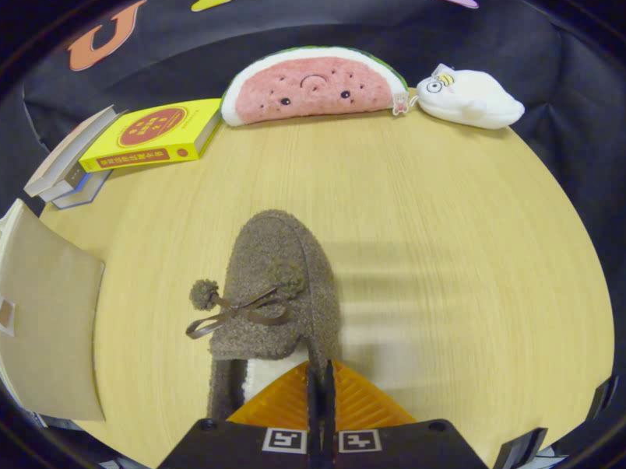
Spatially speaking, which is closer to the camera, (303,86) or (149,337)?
(149,337)

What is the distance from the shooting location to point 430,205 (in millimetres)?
273

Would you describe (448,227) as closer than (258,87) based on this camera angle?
Yes

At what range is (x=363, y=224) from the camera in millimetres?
264

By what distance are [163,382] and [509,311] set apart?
36.6 centimetres

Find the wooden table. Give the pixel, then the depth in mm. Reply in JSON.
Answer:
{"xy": [450, 225], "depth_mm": 255}

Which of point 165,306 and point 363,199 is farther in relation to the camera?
point 363,199

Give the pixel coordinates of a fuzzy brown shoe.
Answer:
(277, 293)

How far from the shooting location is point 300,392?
0.096 meters

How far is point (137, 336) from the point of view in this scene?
19.6 centimetres

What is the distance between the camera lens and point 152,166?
36.1 cm

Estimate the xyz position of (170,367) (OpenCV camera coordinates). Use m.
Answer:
(-0.142, 0.141, 0.179)

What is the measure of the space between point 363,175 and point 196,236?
0.714 feet

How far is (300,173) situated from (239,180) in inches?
3.20

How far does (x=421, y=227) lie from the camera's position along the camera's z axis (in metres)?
0.256

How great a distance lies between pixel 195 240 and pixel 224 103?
0.273 m

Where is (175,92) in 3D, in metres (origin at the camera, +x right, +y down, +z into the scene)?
(-0.416, -0.495, 0.535)

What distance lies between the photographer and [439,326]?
0.195 meters

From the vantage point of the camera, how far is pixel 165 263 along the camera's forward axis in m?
0.247

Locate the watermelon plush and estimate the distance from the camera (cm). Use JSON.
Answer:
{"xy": [313, 86], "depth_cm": 31.8}
